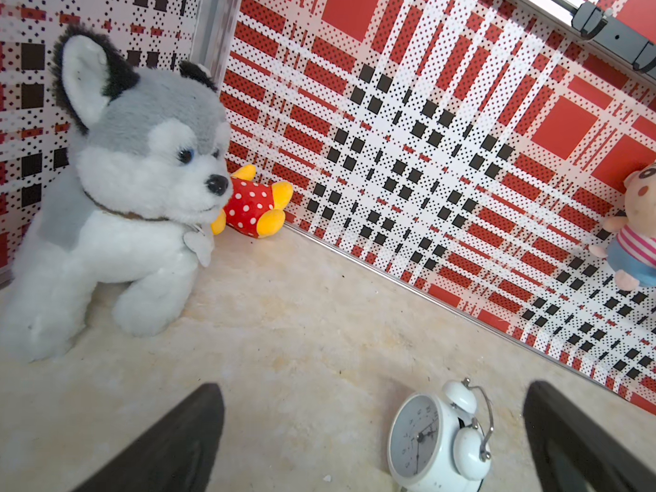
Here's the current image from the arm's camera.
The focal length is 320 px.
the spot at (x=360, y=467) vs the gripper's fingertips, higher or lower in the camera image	lower
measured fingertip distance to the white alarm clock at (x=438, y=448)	21.5 cm
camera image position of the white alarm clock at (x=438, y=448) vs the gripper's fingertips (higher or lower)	lower
